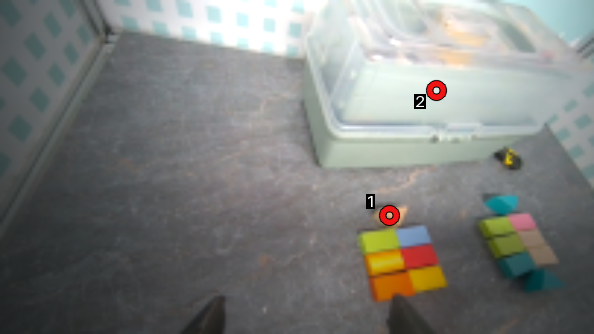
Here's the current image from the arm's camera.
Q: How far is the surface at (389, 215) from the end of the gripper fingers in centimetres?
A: 30.8 cm
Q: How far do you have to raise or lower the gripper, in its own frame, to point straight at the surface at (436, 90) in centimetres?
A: up by 5.1 cm
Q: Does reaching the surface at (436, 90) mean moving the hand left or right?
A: right
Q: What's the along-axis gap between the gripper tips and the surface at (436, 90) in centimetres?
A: 27.0 cm
